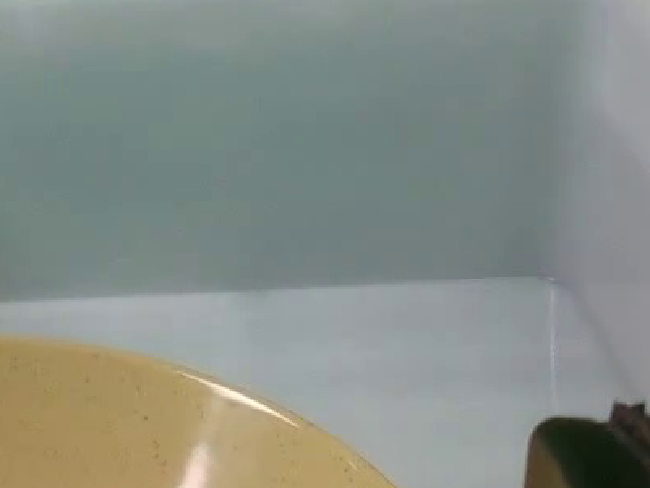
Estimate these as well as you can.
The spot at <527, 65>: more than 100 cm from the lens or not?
No
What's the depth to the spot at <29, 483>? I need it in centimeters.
42.5 cm
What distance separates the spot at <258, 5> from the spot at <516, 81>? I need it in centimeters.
11.7 cm
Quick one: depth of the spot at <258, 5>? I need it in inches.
24.6 in
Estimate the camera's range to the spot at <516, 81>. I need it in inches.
25.6 in
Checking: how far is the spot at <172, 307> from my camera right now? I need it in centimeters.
67.3 cm
